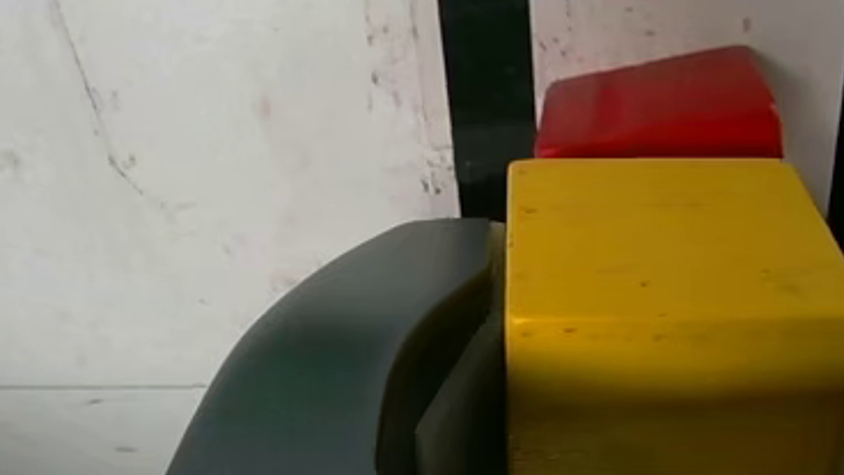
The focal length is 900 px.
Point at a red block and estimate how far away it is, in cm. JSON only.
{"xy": [686, 106], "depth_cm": 14.9}
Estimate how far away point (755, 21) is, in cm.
17.1
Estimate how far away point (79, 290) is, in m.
0.221
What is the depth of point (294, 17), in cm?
17.9
